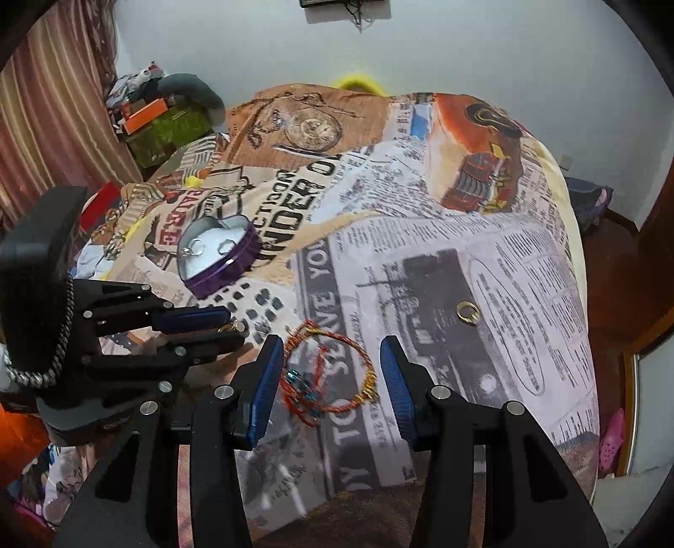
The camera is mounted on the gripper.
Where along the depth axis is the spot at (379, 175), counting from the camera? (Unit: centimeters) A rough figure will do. Somewhere near 33 centimeters.
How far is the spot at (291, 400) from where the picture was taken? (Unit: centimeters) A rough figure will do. 14 centimeters or so.
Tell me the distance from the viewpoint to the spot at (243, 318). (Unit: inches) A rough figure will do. The camera is 8 inches from the spot at (243, 318).
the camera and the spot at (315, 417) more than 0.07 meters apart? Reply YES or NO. YES
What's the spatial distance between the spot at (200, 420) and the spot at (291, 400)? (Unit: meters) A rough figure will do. The distance is about 0.09 meters.
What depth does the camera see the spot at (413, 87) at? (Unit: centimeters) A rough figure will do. Somewhere near 99 centimeters.
